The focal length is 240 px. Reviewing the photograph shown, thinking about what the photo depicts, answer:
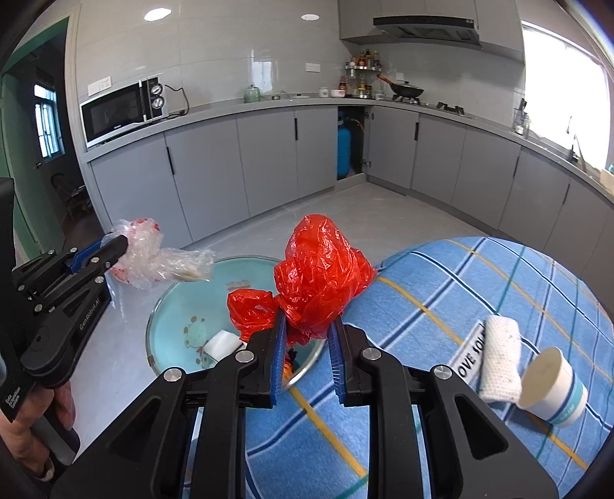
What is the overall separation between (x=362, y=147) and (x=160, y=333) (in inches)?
84.30

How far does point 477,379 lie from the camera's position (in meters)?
0.158

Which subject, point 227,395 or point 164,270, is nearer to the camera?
point 227,395

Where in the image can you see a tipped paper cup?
(553,388)

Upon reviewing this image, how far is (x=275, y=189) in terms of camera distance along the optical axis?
4.888 feet

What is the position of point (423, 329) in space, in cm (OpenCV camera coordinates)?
(12.1, 7.8, 20.9)

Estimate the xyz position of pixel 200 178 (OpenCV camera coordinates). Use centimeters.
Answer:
(-54.0, -38.5, 112.3)

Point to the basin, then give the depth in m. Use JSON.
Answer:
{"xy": [180, 307], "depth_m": 0.305}

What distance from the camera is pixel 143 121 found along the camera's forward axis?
0.836m

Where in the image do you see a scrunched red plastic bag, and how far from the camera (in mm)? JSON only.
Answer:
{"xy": [319, 276], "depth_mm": 108}

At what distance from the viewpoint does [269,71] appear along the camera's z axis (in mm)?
1517

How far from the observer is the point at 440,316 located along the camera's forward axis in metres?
0.221

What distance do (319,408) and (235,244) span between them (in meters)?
1.304

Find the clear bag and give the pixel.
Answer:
[154, 257]

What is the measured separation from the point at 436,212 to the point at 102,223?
8.197ft

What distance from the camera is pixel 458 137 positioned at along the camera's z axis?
1262 millimetres

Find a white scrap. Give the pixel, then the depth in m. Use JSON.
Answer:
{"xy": [223, 344], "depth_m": 0.348}

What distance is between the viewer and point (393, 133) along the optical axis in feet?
5.432

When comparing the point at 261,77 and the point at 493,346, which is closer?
the point at 493,346

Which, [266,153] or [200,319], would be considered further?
[266,153]

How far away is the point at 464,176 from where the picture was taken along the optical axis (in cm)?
136.5

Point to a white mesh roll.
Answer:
[501,357]

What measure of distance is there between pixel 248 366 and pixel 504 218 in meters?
1.872
